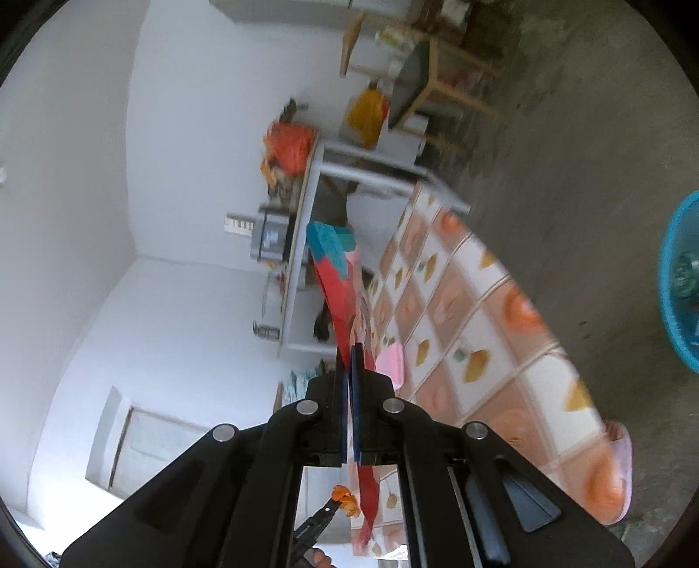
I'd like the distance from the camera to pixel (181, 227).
Around 2.408 m.
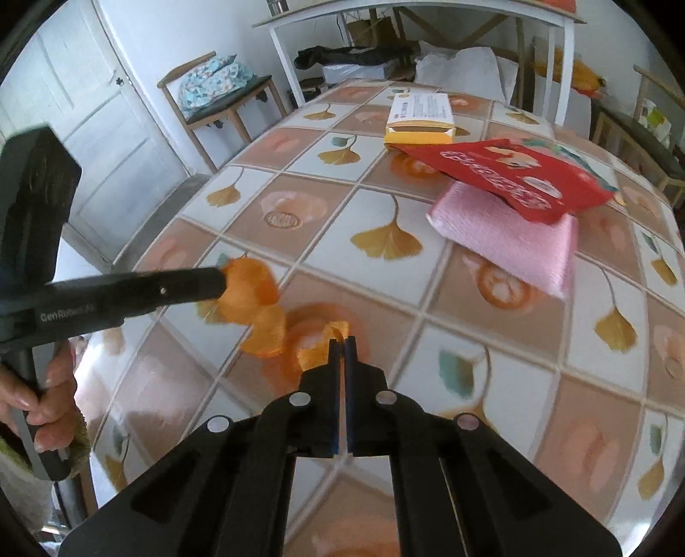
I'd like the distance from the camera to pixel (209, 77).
Around 0.903 m.
